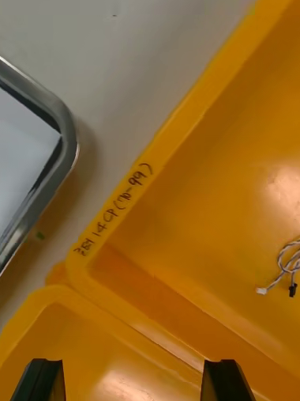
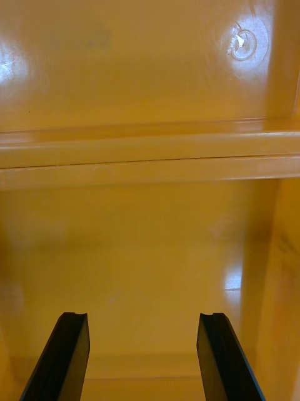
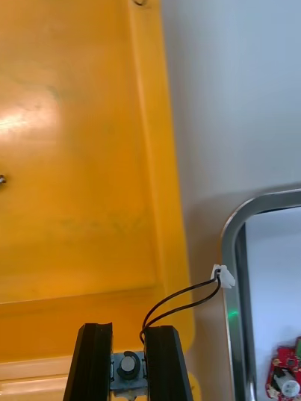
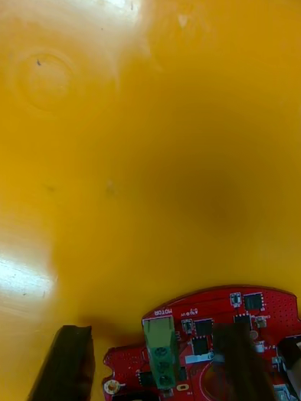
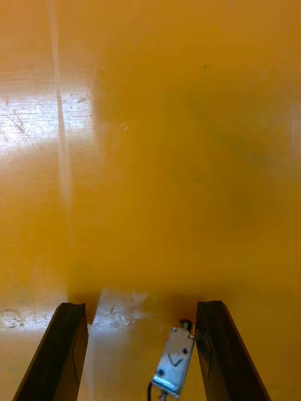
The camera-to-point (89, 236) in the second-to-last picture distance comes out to 10 cm.
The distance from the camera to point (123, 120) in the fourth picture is 8 cm.
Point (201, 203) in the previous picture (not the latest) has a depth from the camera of 9 cm.
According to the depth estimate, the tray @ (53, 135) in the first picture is 25 cm from the camera.
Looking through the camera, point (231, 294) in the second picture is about 27 cm away.
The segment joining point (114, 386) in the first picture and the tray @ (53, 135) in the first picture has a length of 26 cm.
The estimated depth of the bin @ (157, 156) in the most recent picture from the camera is 9 cm.
